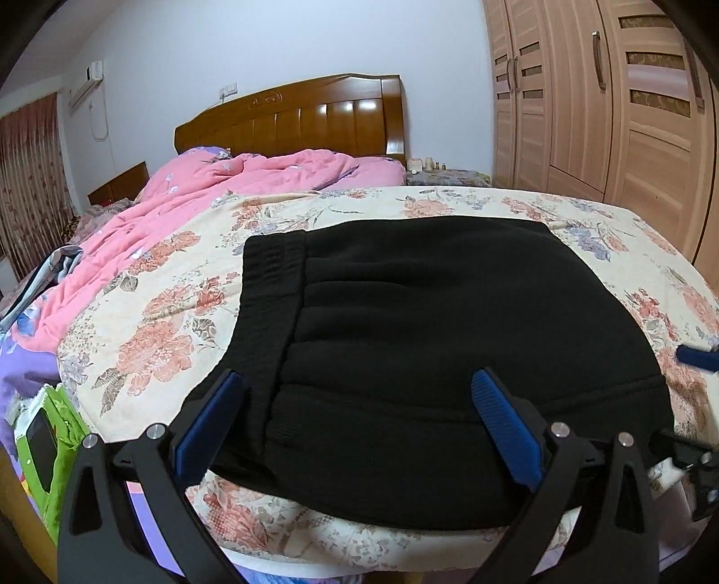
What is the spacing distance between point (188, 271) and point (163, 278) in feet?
0.138

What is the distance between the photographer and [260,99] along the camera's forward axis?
1470 mm

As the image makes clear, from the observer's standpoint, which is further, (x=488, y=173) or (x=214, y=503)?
(x=488, y=173)

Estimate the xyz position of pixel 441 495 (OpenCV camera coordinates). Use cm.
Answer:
(3.0, 7.3, 7.9)

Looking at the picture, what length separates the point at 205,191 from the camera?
3.302 feet

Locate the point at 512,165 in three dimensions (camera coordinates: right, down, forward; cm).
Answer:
(86.1, -73.3, 124.8)

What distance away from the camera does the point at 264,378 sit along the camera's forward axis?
0.120m

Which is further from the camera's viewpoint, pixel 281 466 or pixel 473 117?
pixel 473 117

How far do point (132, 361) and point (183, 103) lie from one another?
246.1 centimetres

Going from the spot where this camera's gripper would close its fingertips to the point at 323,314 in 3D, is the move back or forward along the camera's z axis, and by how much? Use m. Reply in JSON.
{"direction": "forward", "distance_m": 0.026}

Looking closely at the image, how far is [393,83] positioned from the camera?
133.1 cm

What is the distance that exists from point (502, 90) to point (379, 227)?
5.520 ft

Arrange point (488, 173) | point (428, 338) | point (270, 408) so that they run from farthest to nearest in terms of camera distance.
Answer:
point (488, 173)
point (428, 338)
point (270, 408)

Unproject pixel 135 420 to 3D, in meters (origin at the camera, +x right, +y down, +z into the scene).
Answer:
(-0.186, 0.103, 0.158)

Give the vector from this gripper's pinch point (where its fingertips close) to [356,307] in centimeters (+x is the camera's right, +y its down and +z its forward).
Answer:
(-0.1, -2.9, 3.3)

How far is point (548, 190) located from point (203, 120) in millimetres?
2294

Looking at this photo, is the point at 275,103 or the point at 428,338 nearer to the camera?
the point at 428,338

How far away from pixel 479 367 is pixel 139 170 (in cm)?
313.8

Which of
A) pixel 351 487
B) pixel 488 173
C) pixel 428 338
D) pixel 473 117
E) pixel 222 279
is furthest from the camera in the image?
pixel 488 173

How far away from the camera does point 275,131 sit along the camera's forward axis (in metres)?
1.536

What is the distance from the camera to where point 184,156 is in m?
1.386

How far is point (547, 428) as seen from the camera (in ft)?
0.197

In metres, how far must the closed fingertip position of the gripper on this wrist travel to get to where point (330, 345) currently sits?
0.018

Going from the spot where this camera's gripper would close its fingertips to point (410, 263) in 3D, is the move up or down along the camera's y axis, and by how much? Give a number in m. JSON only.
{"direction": "up", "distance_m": 0.058}

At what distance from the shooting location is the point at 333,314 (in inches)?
6.17

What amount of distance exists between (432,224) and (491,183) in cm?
178.4

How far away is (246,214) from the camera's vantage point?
0.530 m
